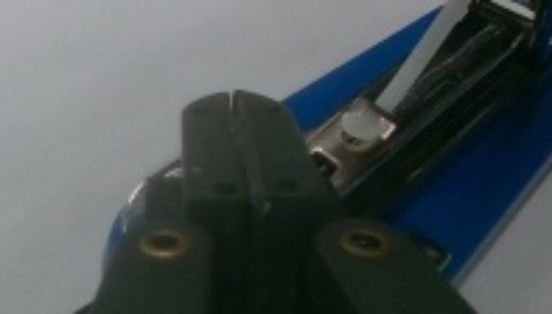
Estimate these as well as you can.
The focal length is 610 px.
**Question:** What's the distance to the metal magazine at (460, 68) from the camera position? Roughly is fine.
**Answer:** 14 centimetres, roughly.

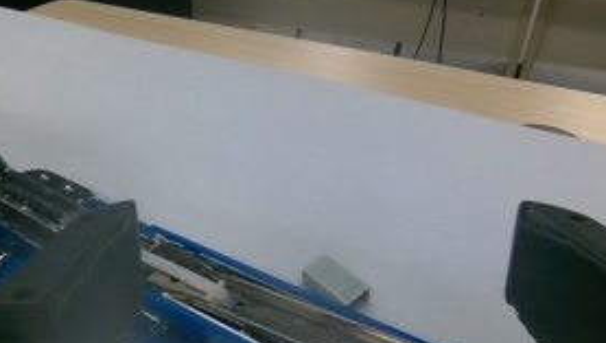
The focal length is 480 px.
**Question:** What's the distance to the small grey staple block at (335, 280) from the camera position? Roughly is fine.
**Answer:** 18 centimetres, roughly.

